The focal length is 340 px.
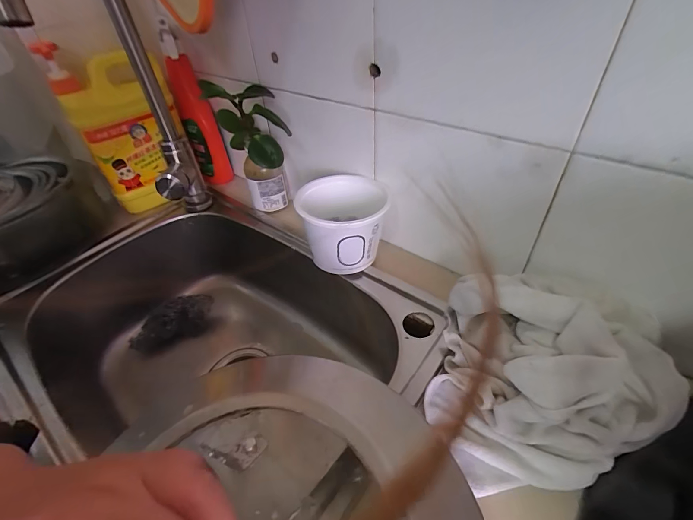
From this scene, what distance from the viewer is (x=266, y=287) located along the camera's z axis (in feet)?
1.984

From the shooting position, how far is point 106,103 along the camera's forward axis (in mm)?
486

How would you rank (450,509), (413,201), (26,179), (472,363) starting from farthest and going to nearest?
(26,179) > (413,201) > (472,363) > (450,509)

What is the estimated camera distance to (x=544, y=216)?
0.331 metres

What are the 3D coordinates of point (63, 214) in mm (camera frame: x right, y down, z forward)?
(-414, -67, 495)

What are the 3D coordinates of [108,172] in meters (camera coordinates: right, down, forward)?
(-0.369, -0.136, 0.525)

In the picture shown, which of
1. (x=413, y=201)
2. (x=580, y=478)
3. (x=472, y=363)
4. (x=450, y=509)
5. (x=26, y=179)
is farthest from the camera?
(x=26, y=179)

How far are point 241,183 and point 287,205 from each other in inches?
6.12

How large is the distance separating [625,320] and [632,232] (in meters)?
0.081

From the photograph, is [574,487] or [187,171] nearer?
[574,487]

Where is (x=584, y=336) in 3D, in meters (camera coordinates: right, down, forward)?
(0.192, 0.061, 0.274)

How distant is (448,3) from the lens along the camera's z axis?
312mm

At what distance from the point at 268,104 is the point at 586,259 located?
0.405 m

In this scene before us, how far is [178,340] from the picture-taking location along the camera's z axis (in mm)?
570

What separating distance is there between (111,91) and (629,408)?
693mm

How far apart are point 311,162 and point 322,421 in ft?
1.241

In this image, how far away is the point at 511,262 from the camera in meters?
0.376

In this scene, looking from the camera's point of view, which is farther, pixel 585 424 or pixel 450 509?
pixel 585 424

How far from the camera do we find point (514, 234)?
0.363m

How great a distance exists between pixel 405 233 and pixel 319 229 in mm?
134

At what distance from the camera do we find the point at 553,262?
0.355 meters

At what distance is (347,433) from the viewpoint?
8.08 inches

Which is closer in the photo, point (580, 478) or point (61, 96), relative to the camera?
point (580, 478)
